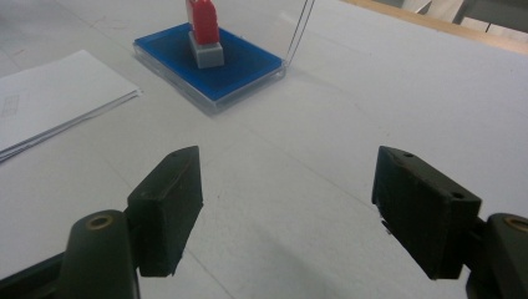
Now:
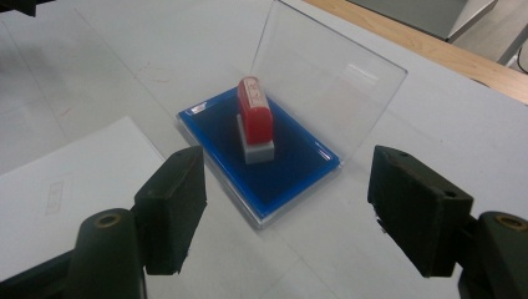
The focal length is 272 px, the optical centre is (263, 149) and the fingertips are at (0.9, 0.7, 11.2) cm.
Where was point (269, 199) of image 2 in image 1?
[221, 88]
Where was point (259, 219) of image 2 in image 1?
[213, 101]
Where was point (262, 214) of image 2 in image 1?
[215, 97]
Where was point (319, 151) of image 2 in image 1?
[263, 56]
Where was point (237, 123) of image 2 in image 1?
[189, 38]
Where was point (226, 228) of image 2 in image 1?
[182, 117]
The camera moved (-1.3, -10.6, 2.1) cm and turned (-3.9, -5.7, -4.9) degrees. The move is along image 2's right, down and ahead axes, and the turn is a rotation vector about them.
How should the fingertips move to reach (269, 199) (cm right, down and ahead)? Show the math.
Match in image 1: (221, 88)
Lens distortion: small
With the camera's turn undone = (221, 88) rotated by (3.9, 5.7, 4.9) degrees = (254, 67)
Parallax in y = 67 − 199 = -132 px
Pixels from centre = 67 − 149 = -82 px
Depth = (focal length × move down − pixels from centre × move ahead) ÷ parallax = (272 × (-10.6) − (-82) × 2.1) ÷ (-132) = (-2883.2 − (-172.2)) ÷ (-132) = -2711 ÷ (-132) = 20.5 cm
Right of the camera = (x − centre x) × depth ÷ focal length = (269 − 263) × 20.5 ÷ 272 = 0.5 cm
Down from the camera = (y − centre y) × depth ÷ focal length = (199 − 149) × 20.5 ÷ 272 = 3.8 cm
Offset = (right, down, depth) − fingertips = (0.5, 3.8, 20.5) − (0.9, 0.7, 11.2) = (-0.4, 3.1, 9.3) cm
Is that point where the fingertips would close? no
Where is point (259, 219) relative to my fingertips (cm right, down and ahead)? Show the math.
Match in image 1: (213, 101)
Lens distortion: small
With the camera's turn undone = (213, 101) rotated by (3.9, 5.7, 4.9) degrees = (245, 79)
Parallax in y = 79 − 219 = -140 px
Pixels from centre = 79 − 149 = -70 px
Depth = (focal length × move down − pixels from centre × move ahead) ÷ parallax = (272 × (-10.6) − (-70) × 2.1) ÷ (-140) = (-2883.2 − (-147)) ÷ (-140) = -2736.2 ÷ (-140) = 19.5 cm
Right of the camera = (x − centre x) × depth ÷ focal length = (259 − 263) × 19.5 ÷ 272 = -0.3 cm
Down from the camera = (y − centre y) × depth ÷ focal length = (219 − 149) × 19.5 ÷ 272 = 5.0 cm
Offset = (right, down, depth) − fingertips = (-0.3, 5.0, 19.5) − (0.9, 0.7, 11.2) = (-1.2, 4.3, 8.3) cm
Is that point where the fingertips would close? no
